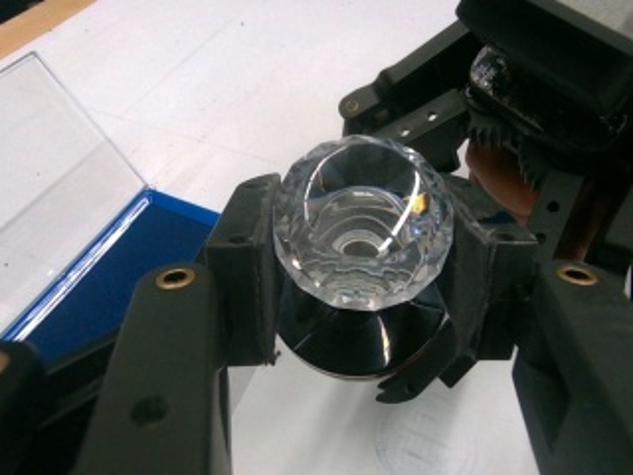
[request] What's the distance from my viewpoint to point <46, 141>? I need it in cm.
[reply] 21.6 cm
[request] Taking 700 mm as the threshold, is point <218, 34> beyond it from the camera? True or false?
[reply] false
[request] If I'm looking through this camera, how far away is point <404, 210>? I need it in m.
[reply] 0.084 m
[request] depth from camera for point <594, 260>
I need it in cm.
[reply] 12.0 cm
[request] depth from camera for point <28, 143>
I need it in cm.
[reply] 21.0 cm
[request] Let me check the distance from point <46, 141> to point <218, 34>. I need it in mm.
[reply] 223 mm
